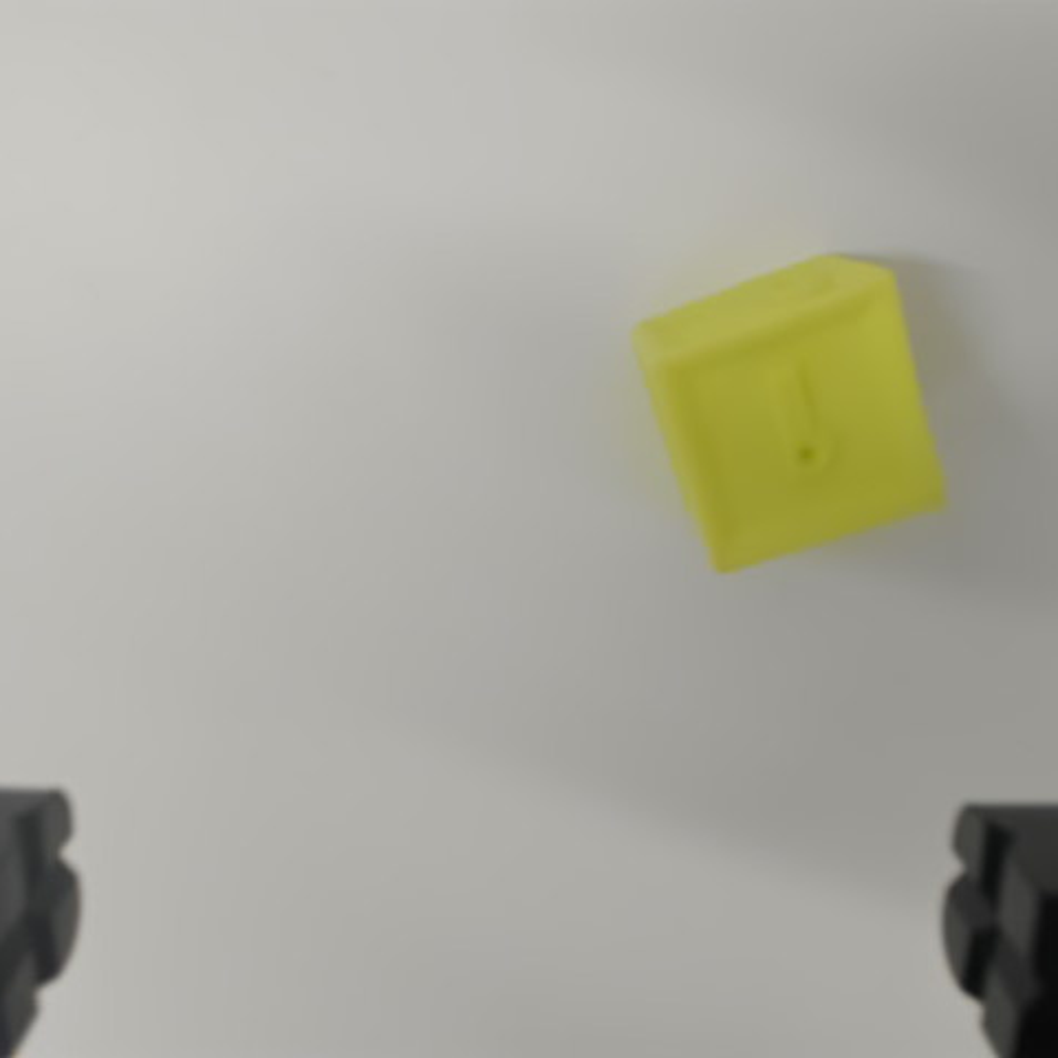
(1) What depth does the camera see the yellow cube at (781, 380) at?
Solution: 25.1 cm
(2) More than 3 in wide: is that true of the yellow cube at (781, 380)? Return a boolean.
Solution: false
